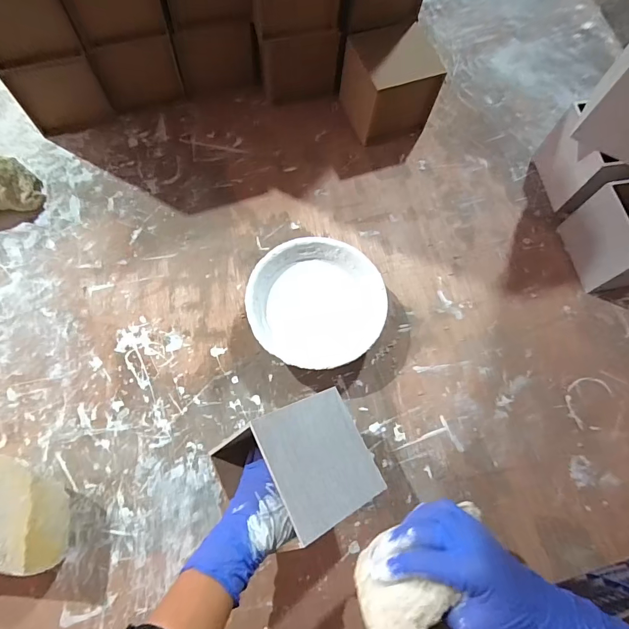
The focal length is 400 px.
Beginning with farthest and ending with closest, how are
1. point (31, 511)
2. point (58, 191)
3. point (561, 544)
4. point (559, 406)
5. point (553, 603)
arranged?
point (58, 191) → point (559, 406) → point (561, 544) → point (31, 511) → point (553, 603)

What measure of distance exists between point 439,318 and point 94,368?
0.461m

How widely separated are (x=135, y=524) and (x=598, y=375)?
0.608 meters

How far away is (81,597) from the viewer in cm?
42.3

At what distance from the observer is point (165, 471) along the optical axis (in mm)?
471

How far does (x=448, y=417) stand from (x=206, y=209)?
45.1 cm

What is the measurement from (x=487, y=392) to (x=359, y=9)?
554 mm

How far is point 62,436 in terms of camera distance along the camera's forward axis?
47.6 cm

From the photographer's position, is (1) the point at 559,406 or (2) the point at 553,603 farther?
(1) the point at 559,406

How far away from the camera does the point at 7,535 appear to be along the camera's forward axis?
1.219 ft

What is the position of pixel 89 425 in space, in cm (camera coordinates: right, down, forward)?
(-27.2, 13.4, 48.2)

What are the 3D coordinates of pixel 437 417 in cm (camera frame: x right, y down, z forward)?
(15.7, 13.1, 50.8)

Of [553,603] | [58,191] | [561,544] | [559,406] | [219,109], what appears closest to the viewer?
[553,603]

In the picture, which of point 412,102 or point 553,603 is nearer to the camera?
point 553,603

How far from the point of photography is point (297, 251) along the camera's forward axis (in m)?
0.534

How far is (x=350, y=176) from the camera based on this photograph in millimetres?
642

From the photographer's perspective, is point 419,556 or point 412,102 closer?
point 419,556

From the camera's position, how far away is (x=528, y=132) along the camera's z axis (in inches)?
26.90

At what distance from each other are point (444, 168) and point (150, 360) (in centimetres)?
53.7

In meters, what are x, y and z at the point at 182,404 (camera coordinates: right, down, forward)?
(-0.164, 0.112, 0.498)

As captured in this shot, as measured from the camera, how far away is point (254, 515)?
35.8 cm

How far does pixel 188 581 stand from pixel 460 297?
465mm

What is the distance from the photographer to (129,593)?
427mm
